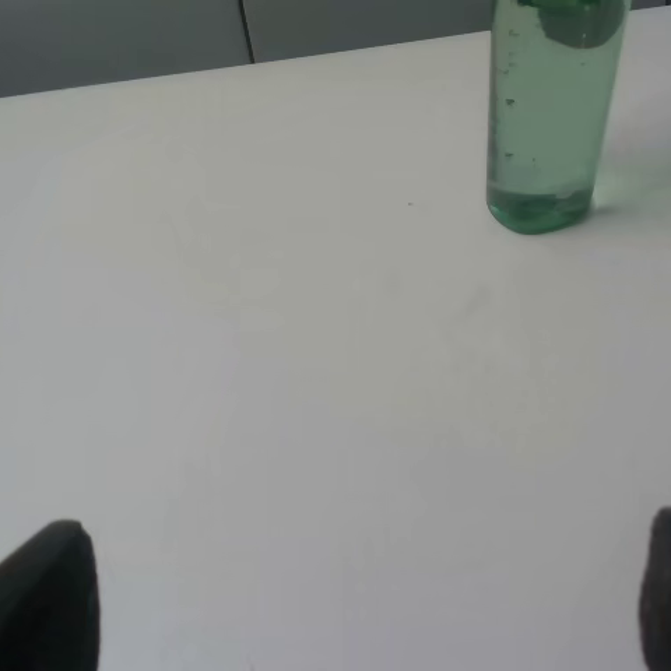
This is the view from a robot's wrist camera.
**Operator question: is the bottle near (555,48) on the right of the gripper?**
Yes.

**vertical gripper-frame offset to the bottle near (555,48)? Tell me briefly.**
4.7 cm up relative to the gripper axis.

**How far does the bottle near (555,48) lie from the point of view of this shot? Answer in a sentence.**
The camera is 38.0 cm from the bottle near (555,48).

